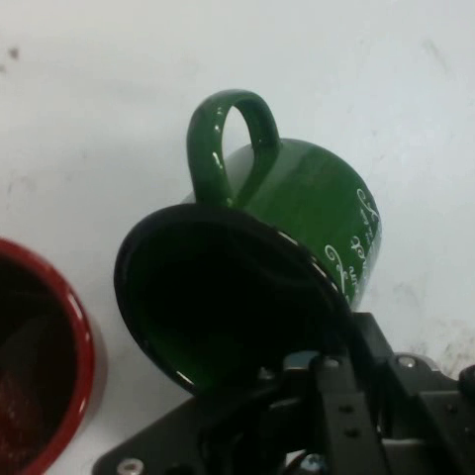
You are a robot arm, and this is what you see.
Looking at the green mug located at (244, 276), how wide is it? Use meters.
0.058 m
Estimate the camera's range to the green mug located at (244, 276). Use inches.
8.8 in
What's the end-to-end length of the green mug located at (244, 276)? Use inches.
3.8 in
